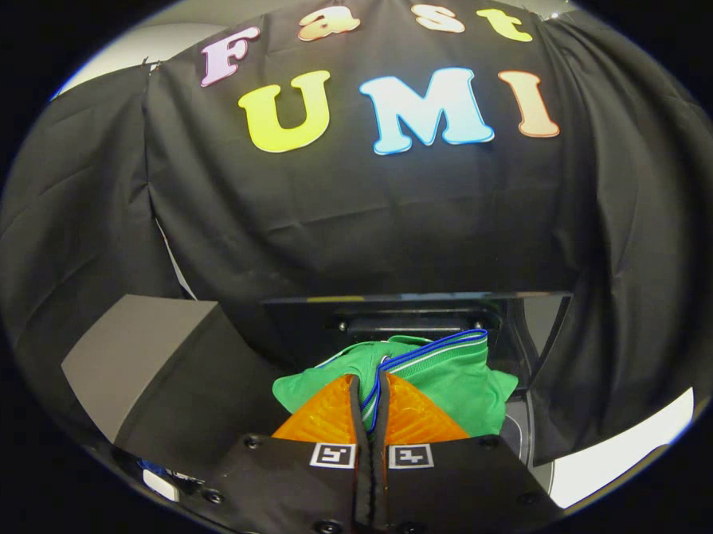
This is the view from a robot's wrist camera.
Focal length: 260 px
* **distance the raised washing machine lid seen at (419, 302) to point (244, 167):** 79 cm
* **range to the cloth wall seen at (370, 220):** 79 cm
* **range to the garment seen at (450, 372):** 13 cm
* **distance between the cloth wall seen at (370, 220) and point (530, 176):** 56 cm
